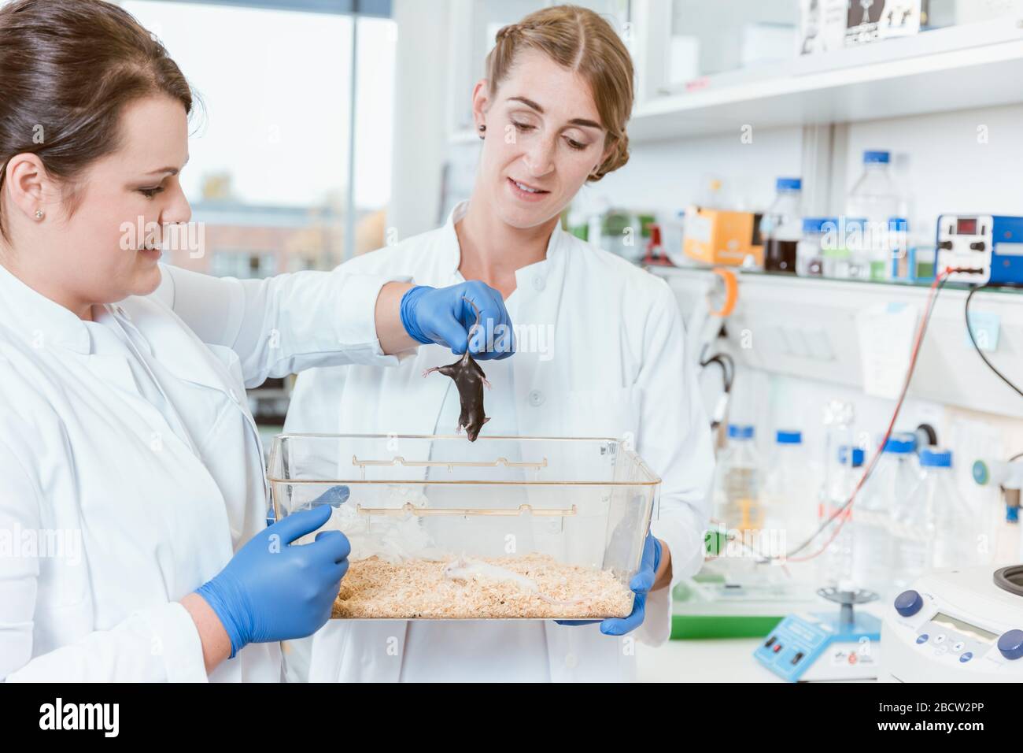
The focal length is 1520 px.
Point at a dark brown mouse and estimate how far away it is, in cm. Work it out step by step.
Location: (467, 385)
Edges: (463, 297), (471, 440)
Apparent size = √((471 − 463)² + (440 − 297)²) = 143 px
True size ≈ 15.4 cm
Depth = focal length × true size ÷ apparent size = 1520 × 15.4 ÷ 143 = 163.7 cm
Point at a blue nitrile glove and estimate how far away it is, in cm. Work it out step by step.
Location: (282, 579)
Edges: (228, 636), (347, 489)
Apparent size = √((347 − 228)² + (636 − 489)²) = 189 px
True size ≈ 18.1 cm
Depth = focal length × true size ÷ apparent size = 1520 × 18.1 ÷ 189 = 145.6 cm
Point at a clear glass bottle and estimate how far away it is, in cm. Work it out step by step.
Location: (883, 515)
Edges: (870, 589), (899, 433)
Apparent size = √((899 − 870)² + (589 − 433)²) = 159 px
True size ≈ 23.5 cm
Depth = focal length × true size ÷ apparent size = 1520 × 23.5 ÷ 159 = 224.7 cm
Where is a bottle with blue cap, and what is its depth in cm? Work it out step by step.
Location: (877, 212)
Edges: (875, 150), (878, 279)
Apparent size = √((878 − 875)² + (279 − 150)²) = 129 px
True size ≈ 19.1 cm
Depth = focal length × true size ÷ apparent size = 1520 × 19.1 ÷ 129 = 225.1 cm
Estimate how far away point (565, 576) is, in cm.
150.0
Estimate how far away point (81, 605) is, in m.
1.410
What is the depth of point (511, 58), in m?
1.769
